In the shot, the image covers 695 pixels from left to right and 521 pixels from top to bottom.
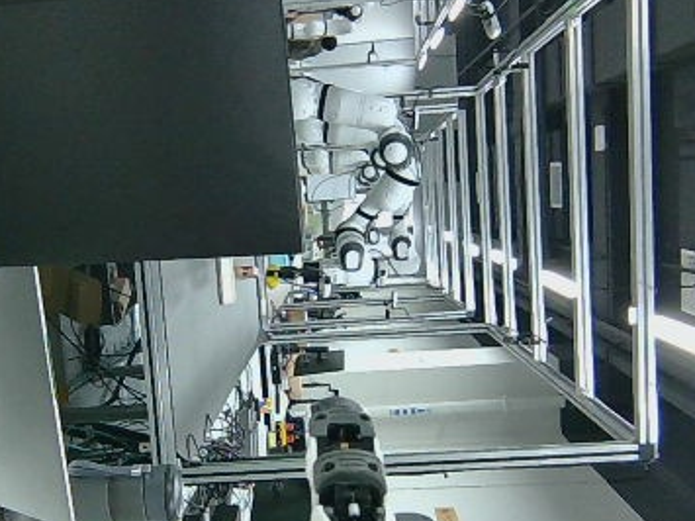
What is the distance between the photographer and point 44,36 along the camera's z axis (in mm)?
640

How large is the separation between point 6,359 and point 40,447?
0.286ft

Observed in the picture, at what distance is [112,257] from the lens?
719 mm

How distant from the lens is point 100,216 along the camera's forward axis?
0.704 m

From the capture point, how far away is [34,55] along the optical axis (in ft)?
2.120

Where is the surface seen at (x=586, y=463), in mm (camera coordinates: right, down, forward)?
(547, 467, 2116)

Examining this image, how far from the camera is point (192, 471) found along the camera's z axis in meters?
2.024

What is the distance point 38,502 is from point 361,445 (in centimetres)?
69.7

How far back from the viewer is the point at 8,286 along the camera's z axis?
81.7 cm

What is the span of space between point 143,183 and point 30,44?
4.98 inches

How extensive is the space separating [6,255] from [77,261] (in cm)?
6.1

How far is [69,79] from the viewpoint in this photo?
2.144 ft

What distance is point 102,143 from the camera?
2.217 ft

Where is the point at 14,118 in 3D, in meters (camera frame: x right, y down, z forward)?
(-0.248, -0.106, 0.668)

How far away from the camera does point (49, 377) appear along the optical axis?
79.1 centimetres

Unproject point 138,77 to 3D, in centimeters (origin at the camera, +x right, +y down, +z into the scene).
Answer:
(-14.9, -13.0, 64.8)
